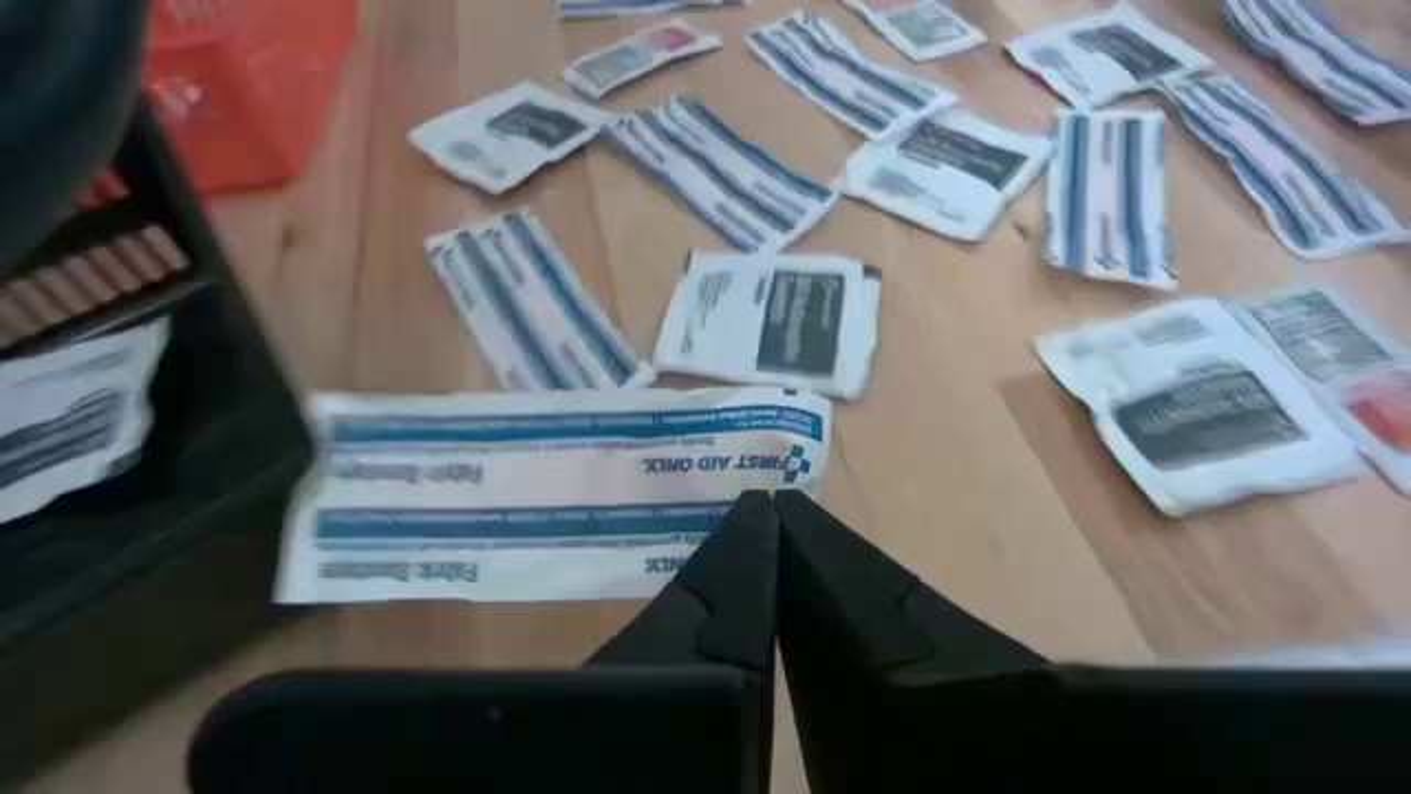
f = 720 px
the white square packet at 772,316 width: 5.7 cm
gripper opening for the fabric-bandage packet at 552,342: 3.5 cm
